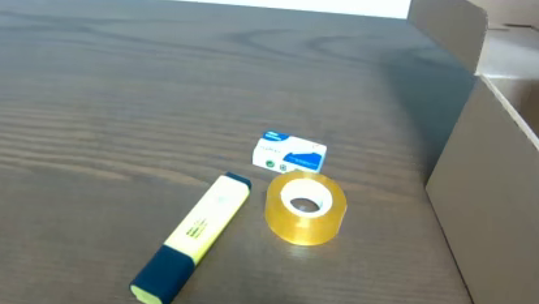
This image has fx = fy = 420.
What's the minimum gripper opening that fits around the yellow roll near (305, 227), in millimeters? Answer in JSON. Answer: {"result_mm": 54}
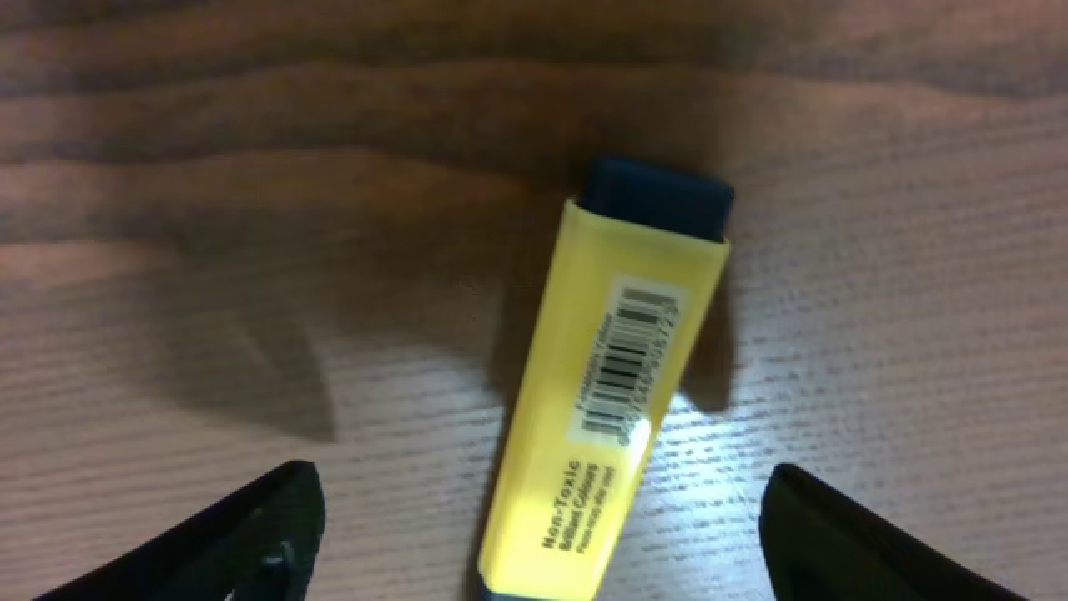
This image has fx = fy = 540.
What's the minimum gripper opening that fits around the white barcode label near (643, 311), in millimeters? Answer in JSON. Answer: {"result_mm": 11}
